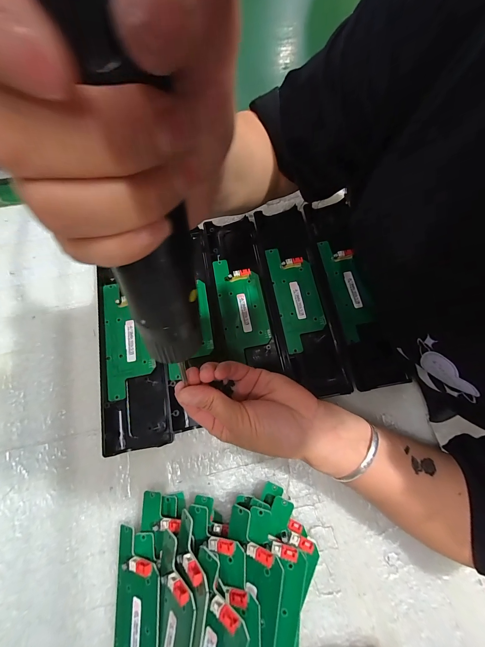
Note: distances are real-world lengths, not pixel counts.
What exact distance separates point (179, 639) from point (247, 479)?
120 millimetres

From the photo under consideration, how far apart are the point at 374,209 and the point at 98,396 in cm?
39.2

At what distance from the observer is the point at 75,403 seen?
11.64 inches

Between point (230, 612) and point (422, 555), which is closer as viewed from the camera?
point (230, 612)

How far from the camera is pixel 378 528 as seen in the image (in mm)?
265

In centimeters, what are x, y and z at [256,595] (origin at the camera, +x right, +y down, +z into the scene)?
(1.1, 21.7, 21.0)

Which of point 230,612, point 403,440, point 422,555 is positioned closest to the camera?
point 230,612

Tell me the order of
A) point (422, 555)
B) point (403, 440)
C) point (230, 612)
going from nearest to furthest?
point (230, 612) < point (403, 440) < point (422, 555)

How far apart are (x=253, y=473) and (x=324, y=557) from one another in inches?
3.98

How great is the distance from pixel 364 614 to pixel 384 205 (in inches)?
16.60

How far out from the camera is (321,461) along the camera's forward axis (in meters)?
0.205

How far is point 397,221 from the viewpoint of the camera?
313 millimetres

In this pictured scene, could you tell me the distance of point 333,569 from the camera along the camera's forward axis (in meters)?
0.256

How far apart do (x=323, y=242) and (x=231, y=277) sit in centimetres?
13.2

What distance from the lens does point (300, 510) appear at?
26.9cm

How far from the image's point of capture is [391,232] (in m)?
0.318

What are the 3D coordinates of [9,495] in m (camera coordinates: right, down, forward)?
(-0.241, 0.178, 0.271)

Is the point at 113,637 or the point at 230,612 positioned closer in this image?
the point at 230,612

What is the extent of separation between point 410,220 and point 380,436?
24.5 cm

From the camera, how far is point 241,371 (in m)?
0.232

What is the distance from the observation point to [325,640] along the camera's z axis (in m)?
0.239

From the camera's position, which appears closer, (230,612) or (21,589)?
(230,612)

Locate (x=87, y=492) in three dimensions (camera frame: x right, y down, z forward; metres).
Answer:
(-0.161, 0.175, 0.272)
